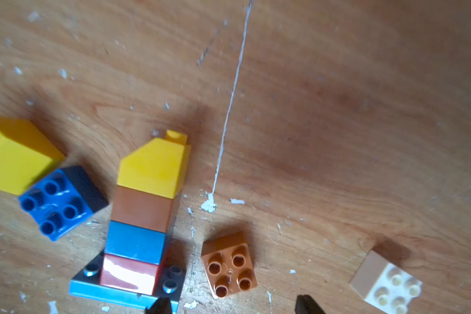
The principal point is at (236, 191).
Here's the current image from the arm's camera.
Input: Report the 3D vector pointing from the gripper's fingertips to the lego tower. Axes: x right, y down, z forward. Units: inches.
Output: (-2.1, -1.3, 1.1)
